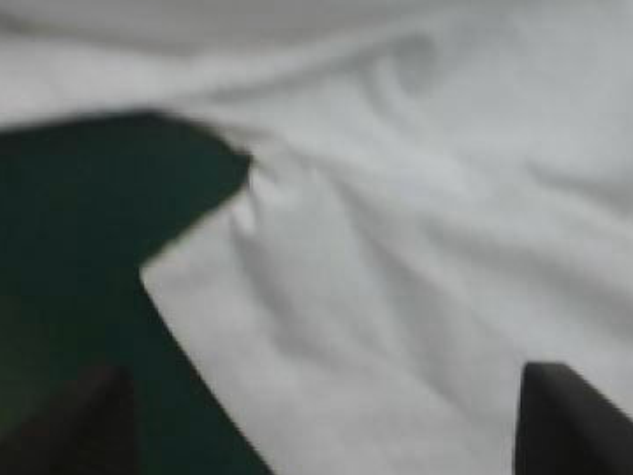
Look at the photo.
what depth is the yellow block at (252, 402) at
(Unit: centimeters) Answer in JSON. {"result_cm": null}
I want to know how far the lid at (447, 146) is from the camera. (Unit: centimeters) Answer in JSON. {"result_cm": null}
